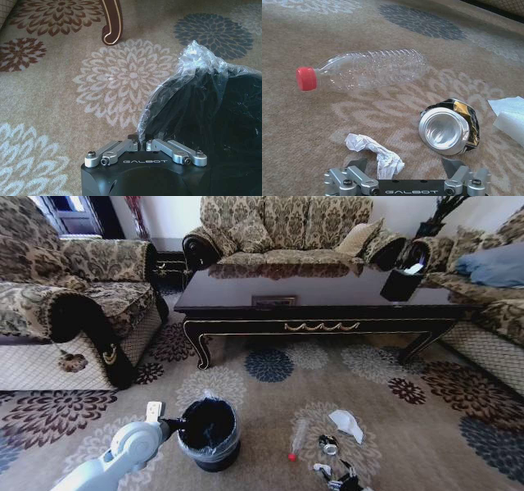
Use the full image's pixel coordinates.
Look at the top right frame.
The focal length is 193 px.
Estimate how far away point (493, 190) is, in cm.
24.0
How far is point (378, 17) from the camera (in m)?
0.679
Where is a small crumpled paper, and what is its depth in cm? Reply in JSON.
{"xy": [371, 147], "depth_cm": 23.0}
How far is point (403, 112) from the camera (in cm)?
31.1
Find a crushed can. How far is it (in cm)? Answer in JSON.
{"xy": [447, 130], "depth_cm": 24.7}
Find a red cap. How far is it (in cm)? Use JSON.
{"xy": [306, 79], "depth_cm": 25.4}
